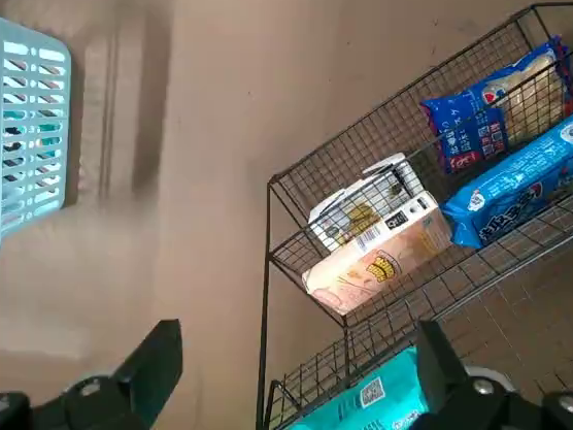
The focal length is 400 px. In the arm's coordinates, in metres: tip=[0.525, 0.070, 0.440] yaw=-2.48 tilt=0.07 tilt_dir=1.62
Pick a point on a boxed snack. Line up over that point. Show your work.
Boxed snack: at (378, 235)
Where the gripper would land: (330, 171)
Offset right in the image: about 0.052 m
Offset up in the image: about -0.036 m
Image right, in the arm's axes = (cos(yaw), sin(yaw)) = (cos(-2.48), sin(-2.48)) = (-0.789, -0.614)
Image up, in the arm's axes = (-sin(yaw), cos(yaw)) = (0.614, -0.789)
Move = offset right * image right + offset up * image up = 0.052 * (-0.789, -0.614) + (-0.036) * (0.614, -0.789) = (-0.063, -0.004) m
Goal = tip + move = (0.525, 0.070) + (-0.063, -0.004) = (0.462, 0.066) m
Length of the move = sqrt((-0.063)^2 + (-0.004)^2) = 0.063 m
Already lined up (within 0.02 m)? 0.063 >= 0.02, so no
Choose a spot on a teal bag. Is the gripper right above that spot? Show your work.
Teal bag: at (364, 399)
Where the gripper would land: (330, 171)
Offset right in the image: about 0.029 m
Offset up in the image: about -0.082 m
Image right, in the arm's axes = (cos(yaw), sin(yaw)) = (cos(-2.48), sin(-2.48)) = (-0.789, -0.614)
Image up, in the arm's axes = (-sin(yaw), cos(yaw)) = (0.614, -0.789)
Move = offset right * image right + offset up * image up = 0.029 * (-0.789, -0.614) + (-0.082) * (0.614, -0.789) = (-0.073, 0.047) m
Goal = tip + move = (0.525, 0.070) + (-0.073, 0.047) = (0.452, 0.117) m
Length of the move = sqrt((-0.073)^2 + 0.047^2) = 0.087 m
Lined up (within 0.02 m)? 0.087 >= 0.02, so no
